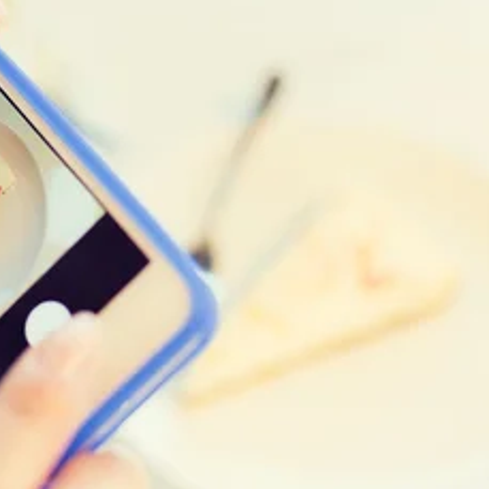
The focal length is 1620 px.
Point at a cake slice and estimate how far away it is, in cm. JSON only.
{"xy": [327, 297], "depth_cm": 56.5}
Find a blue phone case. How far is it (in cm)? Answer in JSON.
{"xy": [97, 169], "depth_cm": 42.8}
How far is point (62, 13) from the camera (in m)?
0.643
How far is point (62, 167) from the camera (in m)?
0.435
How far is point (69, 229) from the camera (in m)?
0.434
